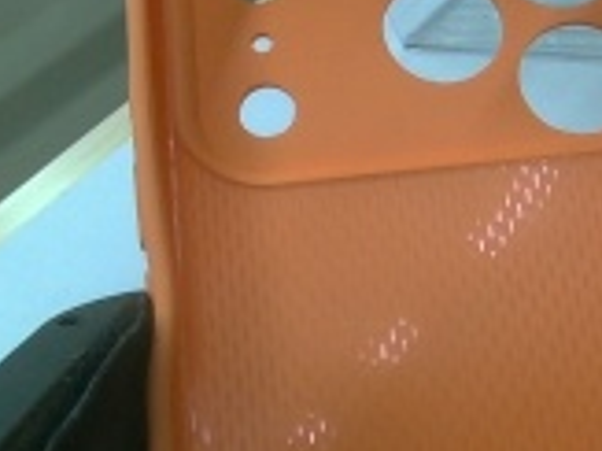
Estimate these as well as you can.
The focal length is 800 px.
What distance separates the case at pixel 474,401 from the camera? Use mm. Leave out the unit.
88

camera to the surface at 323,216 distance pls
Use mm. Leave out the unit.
96

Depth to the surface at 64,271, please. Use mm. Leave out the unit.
368

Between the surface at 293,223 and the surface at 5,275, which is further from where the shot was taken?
surface at 5,275

